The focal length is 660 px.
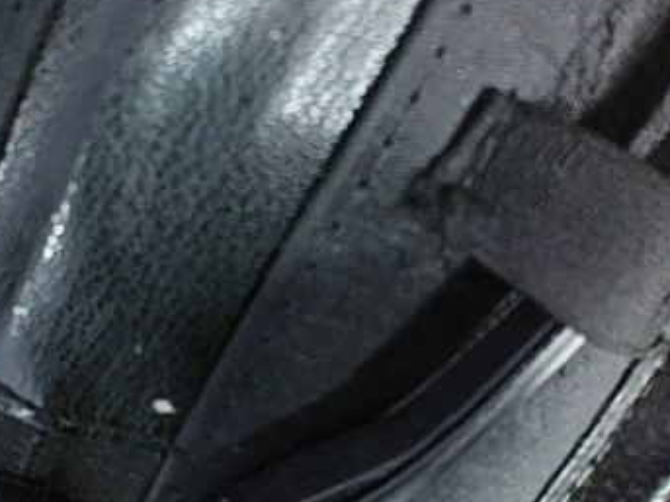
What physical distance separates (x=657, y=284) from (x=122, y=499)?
7.4cm

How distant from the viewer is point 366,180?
0.071 metres

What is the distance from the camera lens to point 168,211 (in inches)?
2.72

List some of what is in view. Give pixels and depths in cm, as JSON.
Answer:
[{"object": "elastic strap", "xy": [571, 223], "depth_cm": 6.6}]

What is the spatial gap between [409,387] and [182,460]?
3.1 cm

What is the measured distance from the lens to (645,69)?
71mm

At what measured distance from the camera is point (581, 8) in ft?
0.219

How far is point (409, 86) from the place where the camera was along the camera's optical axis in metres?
0.067

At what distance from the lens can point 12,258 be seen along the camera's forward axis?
68 millimetres

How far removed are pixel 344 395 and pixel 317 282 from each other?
0.65 inches

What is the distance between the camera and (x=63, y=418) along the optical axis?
3.02 inches

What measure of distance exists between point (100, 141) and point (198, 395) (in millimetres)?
33

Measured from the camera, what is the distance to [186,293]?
0.073m

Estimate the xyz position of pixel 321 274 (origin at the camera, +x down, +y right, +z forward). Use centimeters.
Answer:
(0.3, -0.2, 7.4)

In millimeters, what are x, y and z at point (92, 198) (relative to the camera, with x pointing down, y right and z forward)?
(-6, -26, 67)
